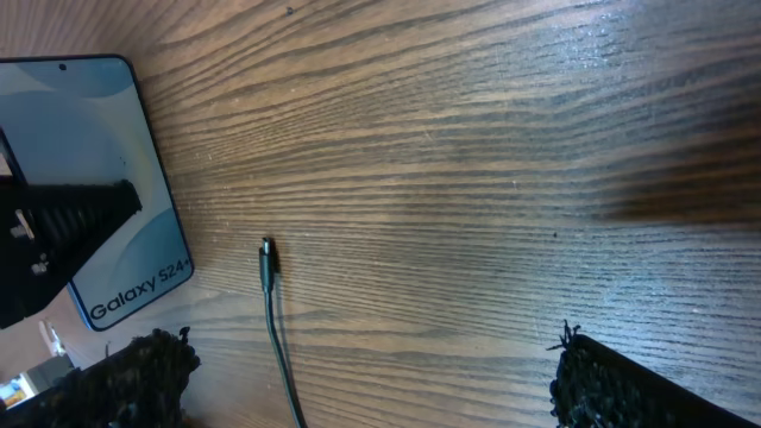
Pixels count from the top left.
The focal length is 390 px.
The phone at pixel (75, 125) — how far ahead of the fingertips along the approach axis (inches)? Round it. 6
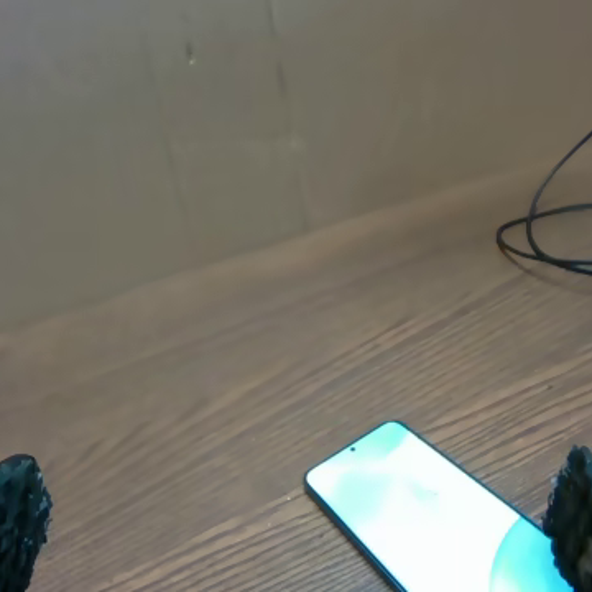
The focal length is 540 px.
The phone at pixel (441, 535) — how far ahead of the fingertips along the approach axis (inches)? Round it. 5
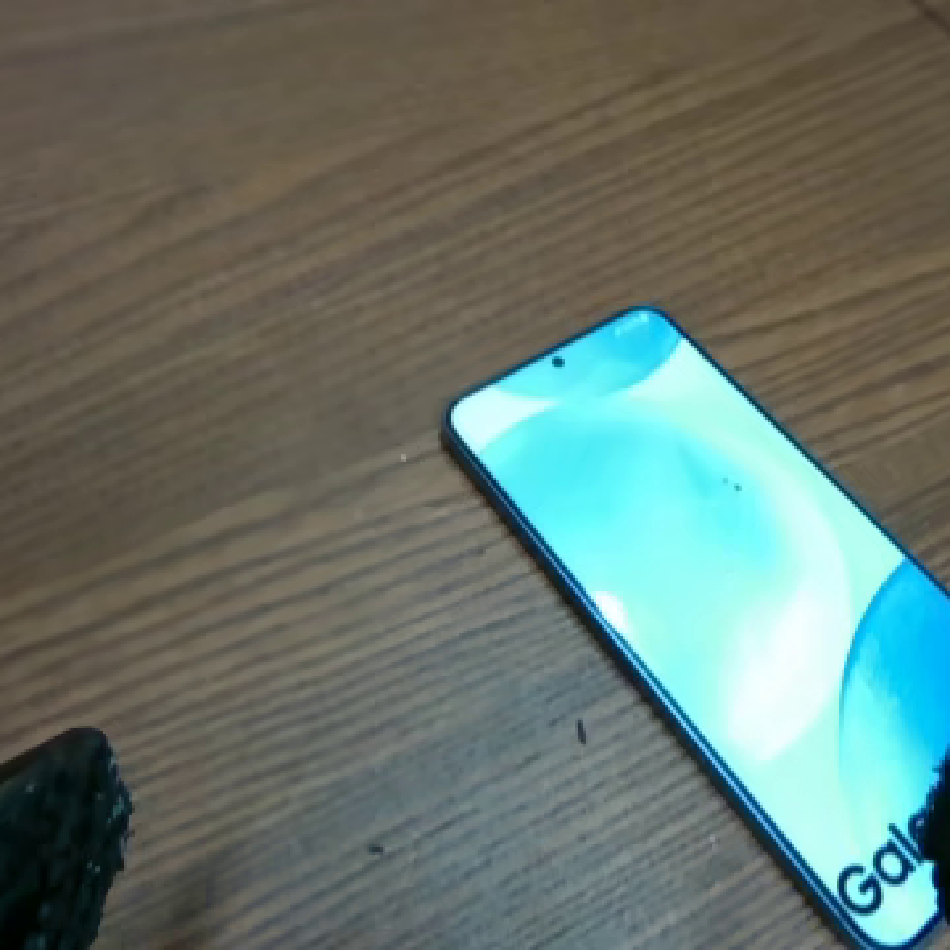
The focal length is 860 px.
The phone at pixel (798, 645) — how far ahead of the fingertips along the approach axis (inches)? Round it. 3
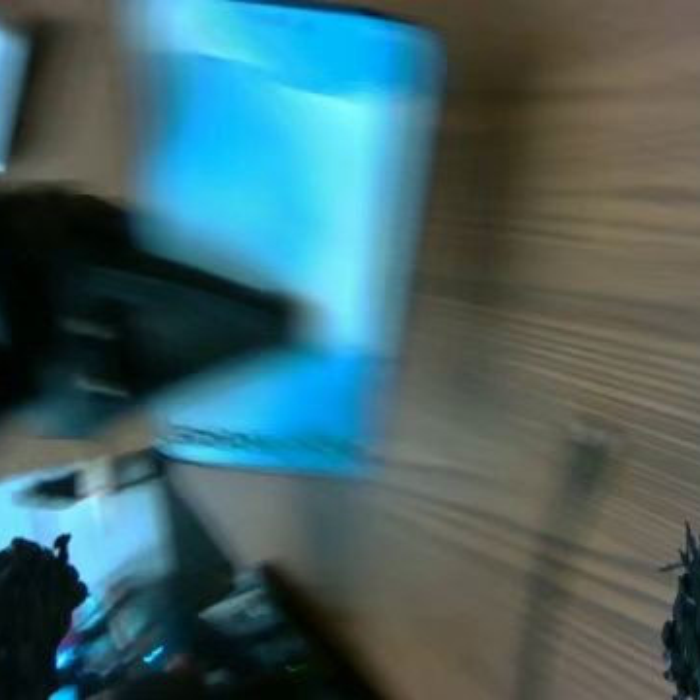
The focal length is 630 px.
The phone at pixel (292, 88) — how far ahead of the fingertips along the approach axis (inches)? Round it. 5
